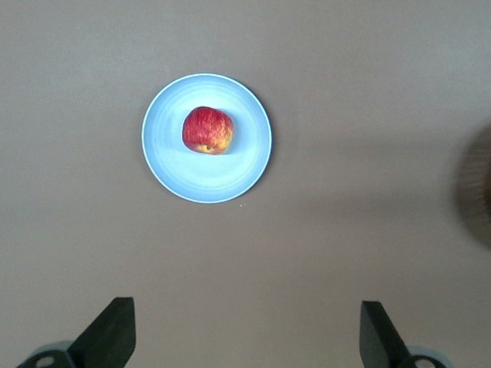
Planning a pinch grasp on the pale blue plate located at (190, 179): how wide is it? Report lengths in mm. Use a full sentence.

The true width of the pale blue plate located at (190, 179) is 201 mm.

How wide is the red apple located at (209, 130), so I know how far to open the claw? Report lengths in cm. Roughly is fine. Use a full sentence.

A grasp on the red apple located at (209, 130) requires a jaw opening of about 7 cm.

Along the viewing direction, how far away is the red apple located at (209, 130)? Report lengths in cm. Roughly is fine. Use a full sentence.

In this image, the depth of the red apple located at (209, 130) is roughly 53 cm.

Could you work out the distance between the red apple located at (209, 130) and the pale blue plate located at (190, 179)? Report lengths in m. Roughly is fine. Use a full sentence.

distance from the red apple located at (209, 130) to the pale blue plate located at (190, 179) is roughly 0.12 m

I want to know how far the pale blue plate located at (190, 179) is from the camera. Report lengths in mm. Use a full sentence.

Looking through the camera, the pale blue plate located at (190, 179) is about 611 mm away.

